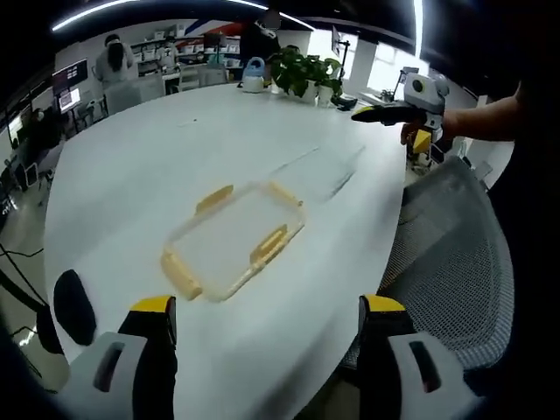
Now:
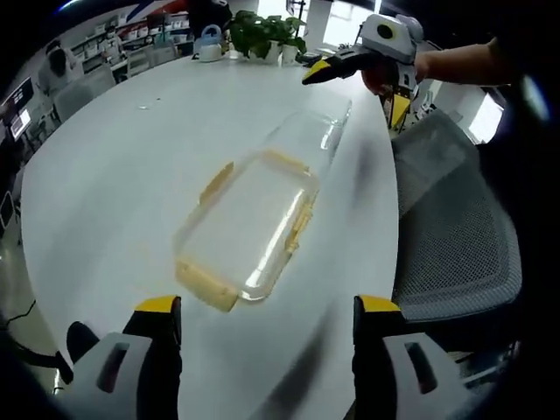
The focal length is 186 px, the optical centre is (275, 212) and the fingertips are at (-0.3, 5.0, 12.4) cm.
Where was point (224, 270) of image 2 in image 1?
[199, 268]
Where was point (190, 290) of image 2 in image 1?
[167, 275]
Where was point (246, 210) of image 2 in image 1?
[233, 227]
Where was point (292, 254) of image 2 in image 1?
[260, 271]
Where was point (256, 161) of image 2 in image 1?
[255, 190]
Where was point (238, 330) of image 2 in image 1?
[196, 319]
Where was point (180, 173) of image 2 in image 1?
[191, 186]
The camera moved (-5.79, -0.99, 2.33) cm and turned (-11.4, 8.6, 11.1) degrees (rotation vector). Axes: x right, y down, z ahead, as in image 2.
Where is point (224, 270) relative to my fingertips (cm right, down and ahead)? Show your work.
Same point in image 1: (199, 268)
Lens distortion: too large to triangulate
Depth ≈ 16.6 cm
Right of the camera ≈ -4.9 cm
Down from the camera ≈ 5.5 cm
Offset = (right, down, depth) - fingertips = (-4.9, 5.5, 16.6) - (-0.3, 5.0, 12.4) = (-4.6, 0.5, 4.2) cm
Between the fingers? no
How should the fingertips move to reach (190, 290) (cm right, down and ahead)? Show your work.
Same point in image 1: (167, 275)
Lens distortion: too large to triangulate
Depth ≈ 14.8 cm
Right of the camera ≈ -7.9 cm
Down from the camera ≈ 7.2 cm
Offset = (right, down, depth) - fingertips = (-7.9, 7.2, 14.8) - (-0.3, 5.0, 12.4) = (-7.6, 2.2, 2.4) cm
Between the fingers? no
